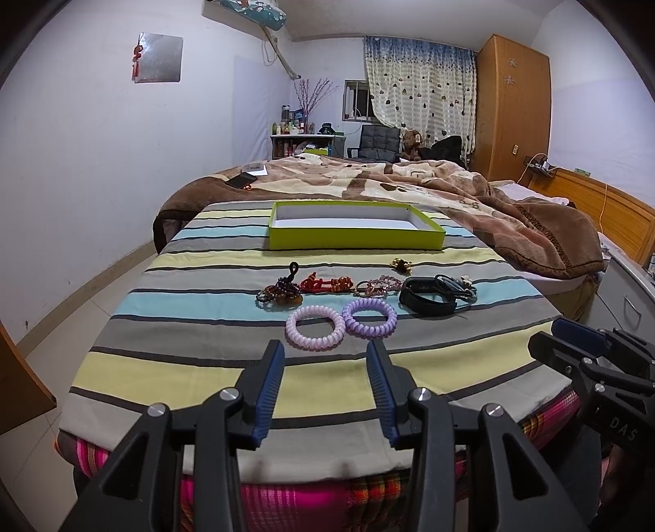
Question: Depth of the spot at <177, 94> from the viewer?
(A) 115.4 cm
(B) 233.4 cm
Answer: (A) 115.4 cm

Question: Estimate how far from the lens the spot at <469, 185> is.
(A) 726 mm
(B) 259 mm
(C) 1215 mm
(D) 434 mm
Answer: (C) 1215 mm

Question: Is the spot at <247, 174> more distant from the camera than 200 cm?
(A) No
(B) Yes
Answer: (A) No

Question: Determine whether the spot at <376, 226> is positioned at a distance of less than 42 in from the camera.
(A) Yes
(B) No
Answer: (A) Yes

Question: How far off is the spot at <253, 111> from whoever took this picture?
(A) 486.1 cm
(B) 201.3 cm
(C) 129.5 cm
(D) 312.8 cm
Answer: (B) 201.3 cm

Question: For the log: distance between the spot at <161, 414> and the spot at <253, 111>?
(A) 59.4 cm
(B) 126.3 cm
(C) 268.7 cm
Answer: (C) 268.7 cm

